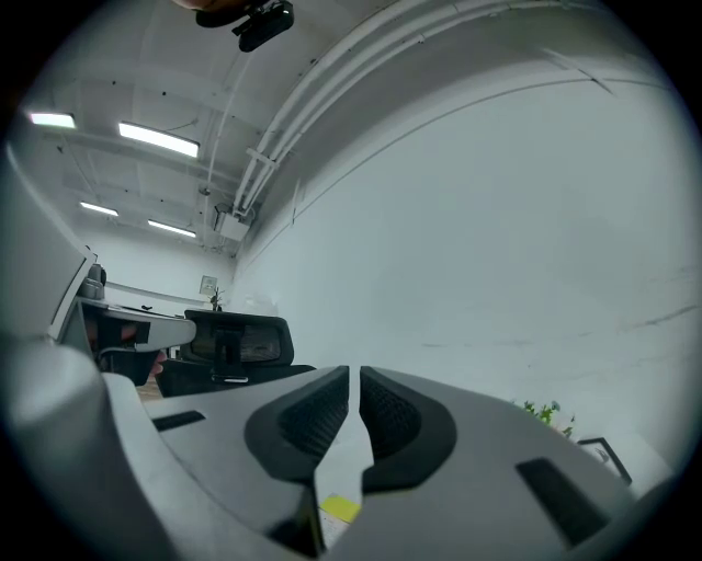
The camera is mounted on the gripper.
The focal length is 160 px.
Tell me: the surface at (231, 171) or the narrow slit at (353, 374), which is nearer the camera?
narrow slit at (353, 374)
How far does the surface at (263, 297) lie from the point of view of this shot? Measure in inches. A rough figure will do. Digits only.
57
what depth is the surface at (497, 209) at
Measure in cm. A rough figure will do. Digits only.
41
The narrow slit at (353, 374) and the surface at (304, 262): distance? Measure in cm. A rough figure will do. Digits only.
87
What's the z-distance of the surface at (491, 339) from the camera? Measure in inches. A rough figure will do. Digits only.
15
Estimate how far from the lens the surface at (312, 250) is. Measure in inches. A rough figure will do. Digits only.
47
